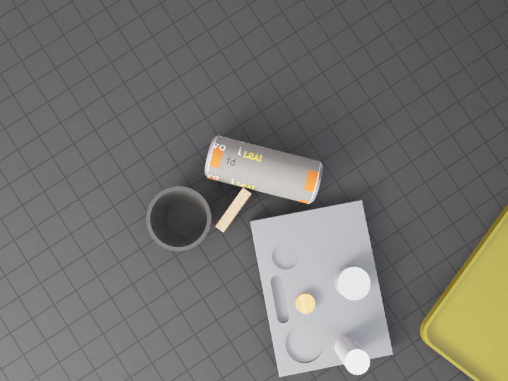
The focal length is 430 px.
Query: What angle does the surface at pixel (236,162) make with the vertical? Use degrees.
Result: 85 deg
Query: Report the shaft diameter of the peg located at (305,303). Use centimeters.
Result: 2.4 cm
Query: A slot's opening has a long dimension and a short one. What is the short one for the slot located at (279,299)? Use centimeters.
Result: 1.4 cm
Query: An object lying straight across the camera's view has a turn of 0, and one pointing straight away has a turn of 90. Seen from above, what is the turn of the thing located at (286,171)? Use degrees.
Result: 14 deg
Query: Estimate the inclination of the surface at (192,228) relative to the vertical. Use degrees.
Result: 89 deg
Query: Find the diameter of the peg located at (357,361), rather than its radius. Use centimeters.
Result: 2.7 cm
